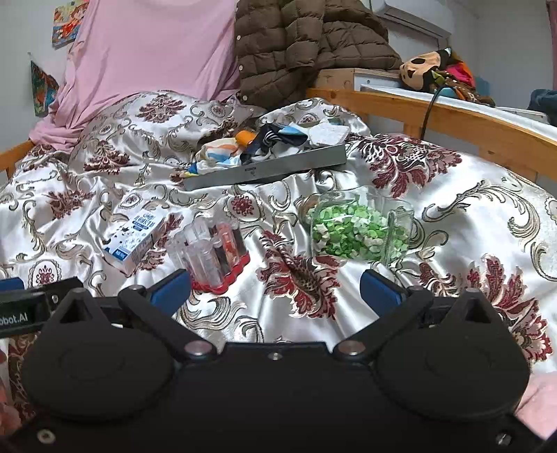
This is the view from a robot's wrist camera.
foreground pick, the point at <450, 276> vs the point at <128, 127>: the point at <450, 276>
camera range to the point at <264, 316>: 0.246 m
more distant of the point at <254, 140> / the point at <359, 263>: the point at <254, 140>
